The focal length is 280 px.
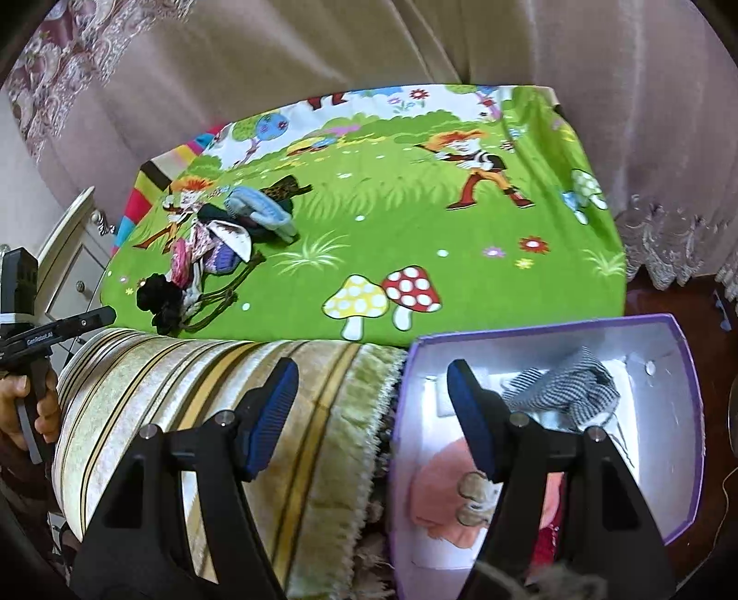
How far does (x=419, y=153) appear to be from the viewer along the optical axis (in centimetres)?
44.5

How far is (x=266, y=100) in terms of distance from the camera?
0.60m

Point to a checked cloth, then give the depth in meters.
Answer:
(567, 393), 0.218 meters

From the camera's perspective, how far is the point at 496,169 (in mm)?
377

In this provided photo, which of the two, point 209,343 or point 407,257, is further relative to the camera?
point 407,257

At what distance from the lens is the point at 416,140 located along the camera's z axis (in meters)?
0.48

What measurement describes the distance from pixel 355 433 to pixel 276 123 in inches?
30.01

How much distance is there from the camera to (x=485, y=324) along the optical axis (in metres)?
0.24

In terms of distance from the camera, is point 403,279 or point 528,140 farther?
point 528,140

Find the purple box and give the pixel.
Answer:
(687, 415)

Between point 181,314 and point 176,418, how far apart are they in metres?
0.19

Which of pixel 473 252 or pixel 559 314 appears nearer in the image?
pixel 559 314

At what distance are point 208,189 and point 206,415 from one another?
1.895ft

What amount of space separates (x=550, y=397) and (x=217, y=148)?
0.90m

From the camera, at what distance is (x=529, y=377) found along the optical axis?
0.28m

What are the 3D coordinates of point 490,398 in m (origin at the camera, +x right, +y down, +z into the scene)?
(0.040, 0.038, 0.085)

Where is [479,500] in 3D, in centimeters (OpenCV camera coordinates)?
(8.6, 17.2, 17.0)

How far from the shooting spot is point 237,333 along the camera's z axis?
0.941 feet

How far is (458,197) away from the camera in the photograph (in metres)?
0.35
